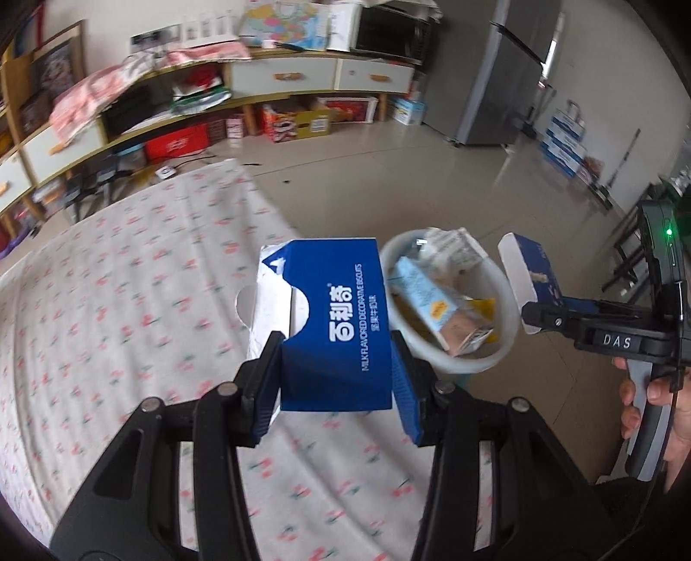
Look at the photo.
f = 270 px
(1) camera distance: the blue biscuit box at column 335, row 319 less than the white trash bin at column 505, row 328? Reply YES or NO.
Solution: YES
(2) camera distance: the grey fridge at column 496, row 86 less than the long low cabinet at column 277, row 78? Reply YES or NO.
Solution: NO
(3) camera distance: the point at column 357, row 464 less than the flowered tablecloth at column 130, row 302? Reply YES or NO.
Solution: YES
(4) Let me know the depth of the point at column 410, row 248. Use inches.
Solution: 12.4 in
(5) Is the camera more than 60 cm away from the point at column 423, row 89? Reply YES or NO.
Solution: YES
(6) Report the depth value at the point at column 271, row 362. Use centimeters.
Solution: 9.2 cm
